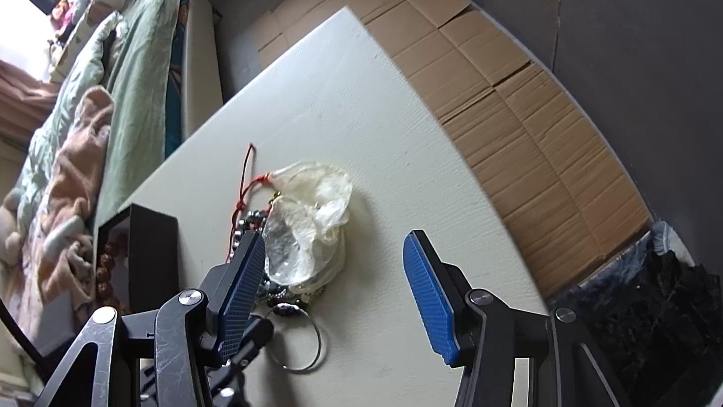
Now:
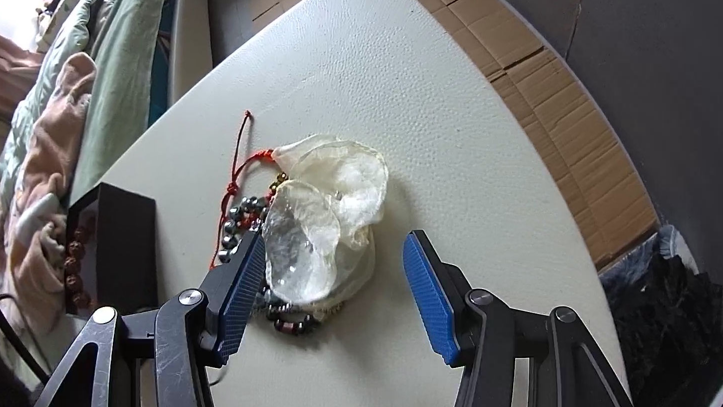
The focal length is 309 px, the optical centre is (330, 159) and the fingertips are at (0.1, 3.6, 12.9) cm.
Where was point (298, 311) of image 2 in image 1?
[290, 295]
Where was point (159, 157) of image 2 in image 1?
[178, 183]
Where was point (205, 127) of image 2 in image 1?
[216, 158]
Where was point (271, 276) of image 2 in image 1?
[269, 269]
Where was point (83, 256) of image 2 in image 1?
[113, 267]
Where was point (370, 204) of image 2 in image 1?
[337, 211]
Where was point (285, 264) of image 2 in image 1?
[280, 259]
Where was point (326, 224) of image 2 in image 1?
[306, 227]
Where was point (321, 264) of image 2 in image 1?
[304, 257]
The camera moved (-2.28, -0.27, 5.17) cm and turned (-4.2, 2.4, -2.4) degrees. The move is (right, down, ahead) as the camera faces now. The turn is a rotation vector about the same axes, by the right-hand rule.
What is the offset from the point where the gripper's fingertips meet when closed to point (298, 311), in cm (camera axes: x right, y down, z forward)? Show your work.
In image 1: (290, 295)
Lens distortion: large, but it has little effect on this depth
Corrected for the turn = (290, 295) rotated by (4.2, -2.4, 2.4) degrees = (273, 268)
Disparity in y = 268 - 311 = -43 px
Pixels from centre = 268 - 159 = 109 px
Depth = (focal length * move down - pixels from centre * move ahead) / disparity = (309 * (-0.27) - 109 * 5.17) / (-43) = (-83.43 - 563.53) / (-43) = -646.96 / (-43) = 15.0 cm
Right of the camera ≈ -1.7 cm
Down from the camera ≈ 8.1 cm
Offset = (right, down, depth) - fingertips = (-1.7, 8.1, 15.0) - (0.1, 3.6, 12.9) = (-1.8, 4.5, 2.1) cm
Between the fingers? no
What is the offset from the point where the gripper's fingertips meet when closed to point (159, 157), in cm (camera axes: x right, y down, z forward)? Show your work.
In image 1: (178, 183)
Lens distortion: too large to triangulate
Depth ≈ 26.8 cm
Right of the camera ≈ -16.8 cm
Down from the camera ≈ -0.2 cm
Offset = (right, down, depth) - fingertips = (-16.8, -0.2, 26.8) - (0.1, 3.6, 12.9) = (-16.9, -3.8, 13.9) cm
Between the fingers? no
